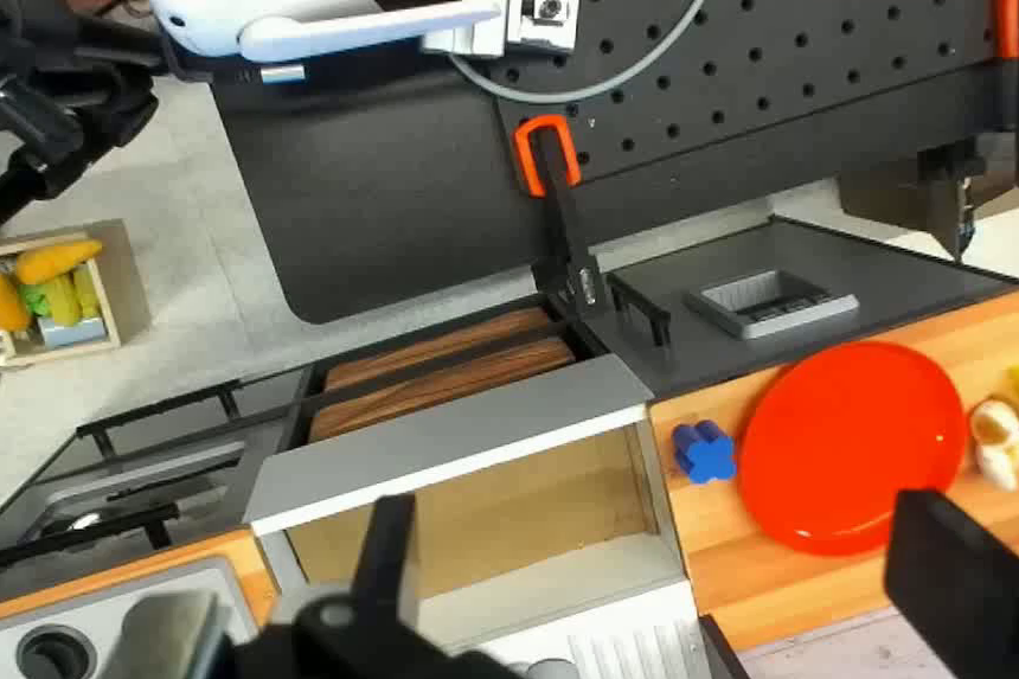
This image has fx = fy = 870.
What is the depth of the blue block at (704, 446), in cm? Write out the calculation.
Real span ≈ 4.9 cm
Edge pixels: (701, 421), (708, 481)
Span in the image = √((708 - 701)² + (481 - 421)²) = 60 px
Distance = focal length × real span / span in the image = 870 × 4.9 / 60 = 71.0 cm
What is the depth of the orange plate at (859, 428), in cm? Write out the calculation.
Real span ≈ 18.7 cm
Edge pixels: (760, 525), (937, 365)
Span in the image = √((937 - 760)² + (525 - 365)²) = 239 px
Distance = focal length × real span / span in the image = 870 × 18.7 / 239 = 68.1 cm
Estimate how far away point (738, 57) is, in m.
0.486
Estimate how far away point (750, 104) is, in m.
0.496
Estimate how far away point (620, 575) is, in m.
0.785
